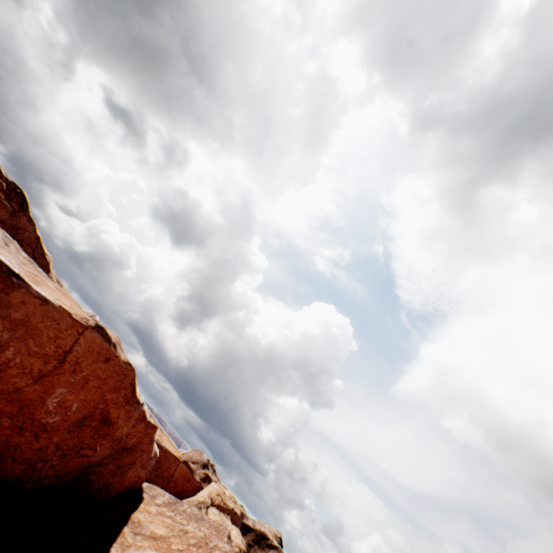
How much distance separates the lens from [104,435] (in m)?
17.8

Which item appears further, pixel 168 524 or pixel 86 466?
pixel 168 524

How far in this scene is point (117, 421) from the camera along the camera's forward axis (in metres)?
18.0

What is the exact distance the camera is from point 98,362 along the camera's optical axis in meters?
14.8

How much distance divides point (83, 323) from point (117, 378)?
4.69 metres

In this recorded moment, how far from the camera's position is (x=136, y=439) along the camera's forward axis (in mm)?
21344

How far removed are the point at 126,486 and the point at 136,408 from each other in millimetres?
10013

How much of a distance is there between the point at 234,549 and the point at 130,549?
20117 mm

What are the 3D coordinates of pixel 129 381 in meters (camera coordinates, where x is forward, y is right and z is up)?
(17.20, -9.17, -6.53)

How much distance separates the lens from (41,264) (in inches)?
1954

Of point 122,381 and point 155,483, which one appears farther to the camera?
point 155,483

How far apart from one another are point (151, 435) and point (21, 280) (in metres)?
17.9

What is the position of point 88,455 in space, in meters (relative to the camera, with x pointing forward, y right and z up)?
(17.92, -12.18, -11.62)

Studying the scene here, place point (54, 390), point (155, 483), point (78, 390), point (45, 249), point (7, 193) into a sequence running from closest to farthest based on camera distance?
1. point (54, 390)
2. point (78, 390)
3. point (155, 483)
4. point (7, 193)
5. point (45, 249)

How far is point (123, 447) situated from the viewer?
68.3 feet

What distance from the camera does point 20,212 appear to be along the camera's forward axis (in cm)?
4616

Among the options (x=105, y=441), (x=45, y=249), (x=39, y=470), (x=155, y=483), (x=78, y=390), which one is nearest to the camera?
(x=78, y=390)

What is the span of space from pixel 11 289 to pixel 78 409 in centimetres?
809

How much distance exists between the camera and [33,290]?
37.0 feet

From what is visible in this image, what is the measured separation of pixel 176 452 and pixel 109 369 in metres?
31.3

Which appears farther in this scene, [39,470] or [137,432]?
[137,432]

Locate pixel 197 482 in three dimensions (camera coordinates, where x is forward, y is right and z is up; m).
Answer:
(38.09, -10.89, -28.39)

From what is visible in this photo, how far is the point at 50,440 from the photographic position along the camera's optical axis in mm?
14766
